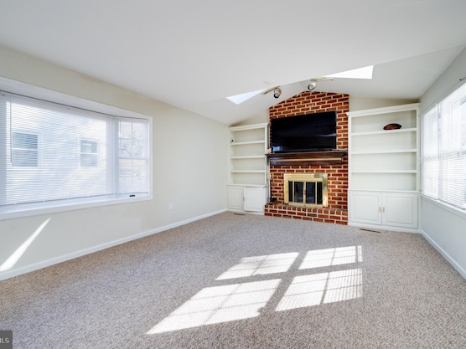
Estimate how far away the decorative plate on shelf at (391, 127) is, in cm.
409.0
